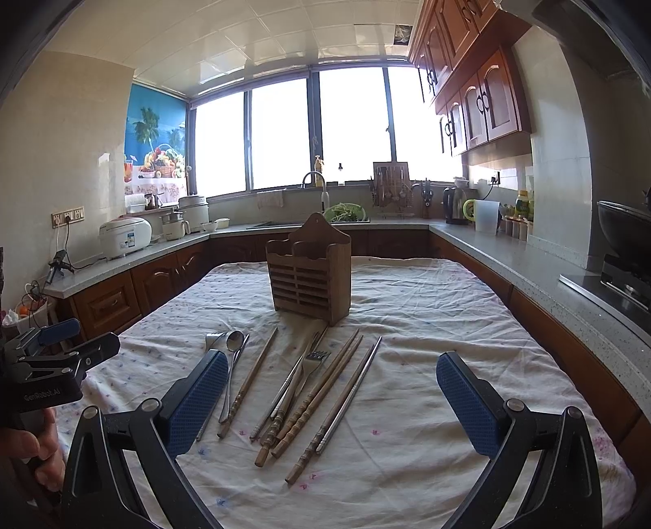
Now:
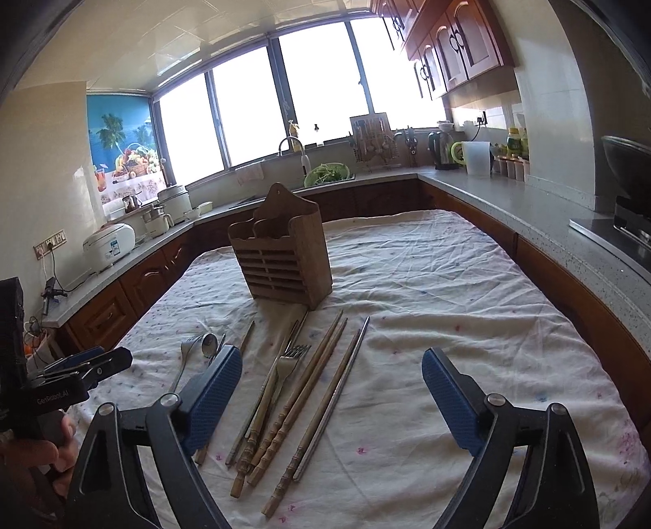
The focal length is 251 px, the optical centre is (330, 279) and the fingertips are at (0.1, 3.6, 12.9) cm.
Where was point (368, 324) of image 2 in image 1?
[380, 342]
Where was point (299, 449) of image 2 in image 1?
[322, 428]
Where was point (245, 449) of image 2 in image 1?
[271, 425]
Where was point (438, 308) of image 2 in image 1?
[440, 335]
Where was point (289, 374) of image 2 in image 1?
[312, 371]
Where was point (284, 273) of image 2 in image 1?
[312, 290]
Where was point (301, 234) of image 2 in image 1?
[334, 259]
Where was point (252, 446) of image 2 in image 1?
[278, 423]
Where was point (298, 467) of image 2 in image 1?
[321, 442]
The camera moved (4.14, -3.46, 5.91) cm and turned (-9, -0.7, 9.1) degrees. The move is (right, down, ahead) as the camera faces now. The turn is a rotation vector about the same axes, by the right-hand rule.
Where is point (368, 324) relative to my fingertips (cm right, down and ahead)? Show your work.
Match in image 1: (380, 342)
Lens distortion: small
With the camera's turn undone = (380, 342) rotated by (9, 0.7, -9.1) degrees = (388, 293)
Parallax in y = 293 − 324 = -31 px
Pixels from centre = 293 − 279 = 14 px
Depth = (focal length × move down − pixels from centre × move ahead) / parallax = (251 × (-3.46) − 14 × 5.91) / (-31) = (-868.46 − 82.74) / (-31) = -951.2 / (-31) = 30.7 cm
Right of the camera = (x − centre x) × depth / focal length = (368 − 330) × 30.7 / 251 = 4.6 cm
Down from the camera = (y − centre y) × depth / focal length = (324 − 279) × 30.7 / 251 = 5.5 cm
From the fingertips = (right, down, depth) − fingertips = (4.6, 5.5, 30.7) − (0.1, 3.6, 12.9) = (4.5, 1.9, 17.8) cm
Would the fingertips close on that exact spot? no
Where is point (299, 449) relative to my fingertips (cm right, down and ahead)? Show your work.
Match in image 1: (322, 428)
Lens distortion: too large to triangulate
Depth ≈ 17.6 cm
Right of the camera ≈ -2.6 cm
Down from the camera ≈ 14.4 cm
From the fingertips = (right, down, depth) − fingertips = (-2.6, 14.4, 17.6) − (0.1, 3.6, 12.9) = (-2.7, 10.8, 4.7) cm
Would the fingertips close on that exact spot? no
